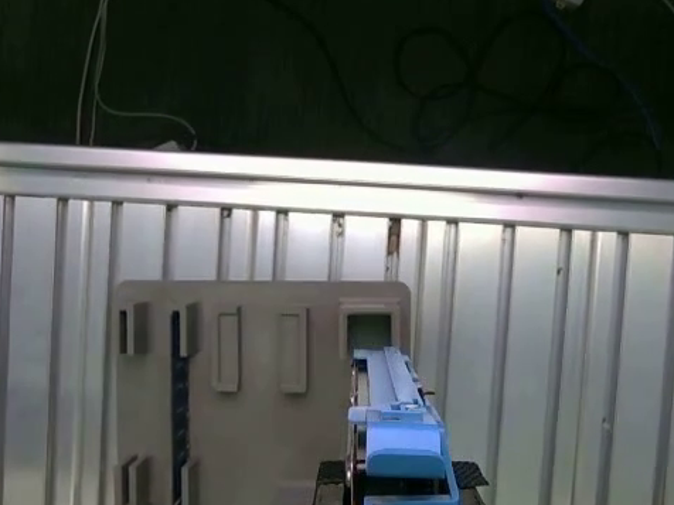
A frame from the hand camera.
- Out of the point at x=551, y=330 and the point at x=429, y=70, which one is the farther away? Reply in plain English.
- Probably the point at x=429, y=70.
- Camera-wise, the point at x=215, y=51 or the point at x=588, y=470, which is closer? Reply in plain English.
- The point at x=588, y=470 is closer.
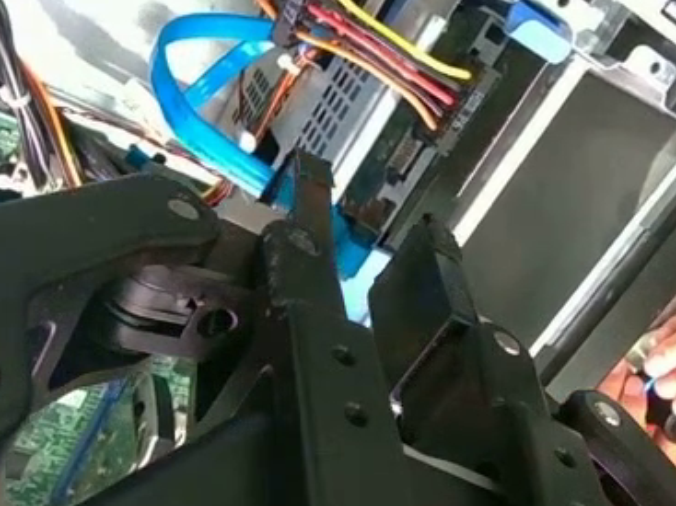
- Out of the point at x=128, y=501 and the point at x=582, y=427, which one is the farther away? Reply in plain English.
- Probably the point at x=582, y=427.
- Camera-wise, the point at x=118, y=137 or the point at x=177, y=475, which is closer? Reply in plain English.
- The point at x=177, y=475 is closer.
